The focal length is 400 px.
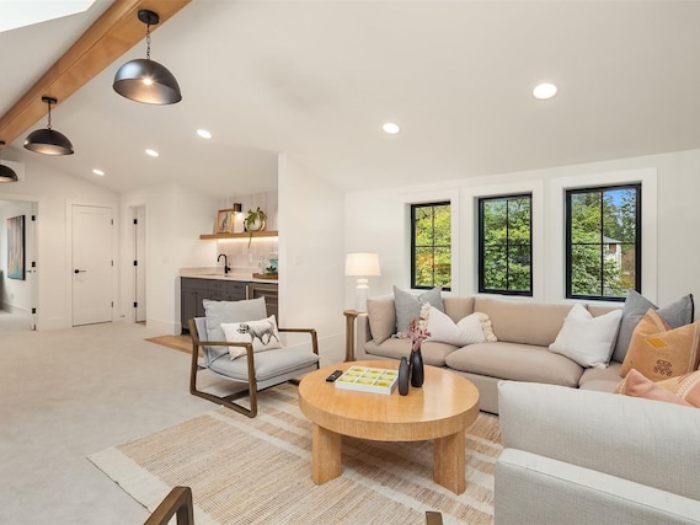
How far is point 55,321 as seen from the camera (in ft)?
21.6

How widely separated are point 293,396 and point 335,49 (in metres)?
2.79

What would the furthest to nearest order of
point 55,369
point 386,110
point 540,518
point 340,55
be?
point 55,369 > point 386,110 > point 340,55 > point 540,518

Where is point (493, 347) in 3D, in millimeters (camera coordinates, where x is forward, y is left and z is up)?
(3320, -1175, -696)

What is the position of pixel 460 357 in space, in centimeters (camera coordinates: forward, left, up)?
(325, -89, -76)

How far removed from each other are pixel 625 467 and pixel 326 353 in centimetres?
417

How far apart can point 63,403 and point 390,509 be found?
293 centimetres

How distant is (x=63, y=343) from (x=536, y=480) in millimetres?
6368

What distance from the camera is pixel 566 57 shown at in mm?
2611

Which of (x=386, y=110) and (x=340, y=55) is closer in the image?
(x=340, y=55)

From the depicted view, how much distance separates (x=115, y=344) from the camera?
5.48m

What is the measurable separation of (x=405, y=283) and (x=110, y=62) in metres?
3.61

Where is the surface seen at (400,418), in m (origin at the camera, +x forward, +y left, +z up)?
(2.03, -0.25, -0.79)

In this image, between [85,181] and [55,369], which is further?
[85,181]

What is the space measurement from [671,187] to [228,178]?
16.9 feet

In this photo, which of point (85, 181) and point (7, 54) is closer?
point (7, 54)

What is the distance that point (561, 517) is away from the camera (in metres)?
1.06

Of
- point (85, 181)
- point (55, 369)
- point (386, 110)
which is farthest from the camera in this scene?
point (85, 181)

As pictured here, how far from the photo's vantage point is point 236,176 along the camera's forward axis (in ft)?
18.8

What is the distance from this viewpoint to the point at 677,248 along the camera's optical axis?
3.34 metres

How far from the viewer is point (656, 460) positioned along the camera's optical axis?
1.01 meters

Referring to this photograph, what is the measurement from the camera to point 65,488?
2.10 m

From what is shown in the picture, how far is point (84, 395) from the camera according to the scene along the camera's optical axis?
11.5ft
